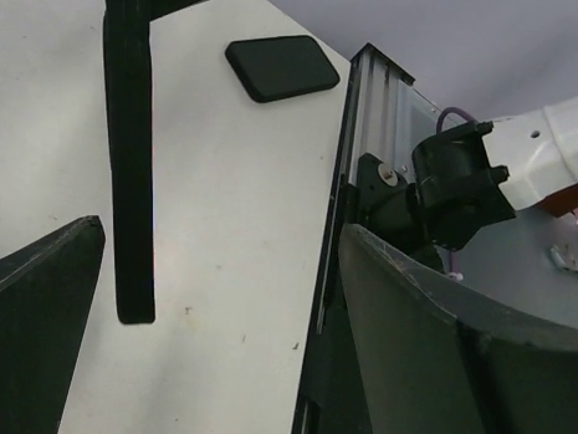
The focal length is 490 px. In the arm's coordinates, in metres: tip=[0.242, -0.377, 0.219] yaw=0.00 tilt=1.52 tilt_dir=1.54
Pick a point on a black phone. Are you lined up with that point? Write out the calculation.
Black phone: at (282, 67)
Where the gripper would land, going straight down: (52, 373)
Error right in the image ≈ 0.166 m
Error up in the image ≈ 0.342 m
Image right, in the arm's axes = (cos(yaw), sin(yaw)) = (cos(0.00), sin(0.00)) = (1.000, 0.000)
Image up, in the arm's axes = (-sin(yaw), cos(yaw)) = (0.000, 1.000)
Move = error right · image right + error up · image up = 0.166 · (1.000, 0.000) + 0.342 · (0.000, 1.000) = (0.166, 0.342) m
New position = tip + move = (0.242, -0.377) + (0.166, 0.342) = (0.408, -0.035) m
Length of the move = √(0.166² + 0.342²) = 0.380 m
Lined up (within 0.02 m)? 0.380 ≥ 0.02, so no
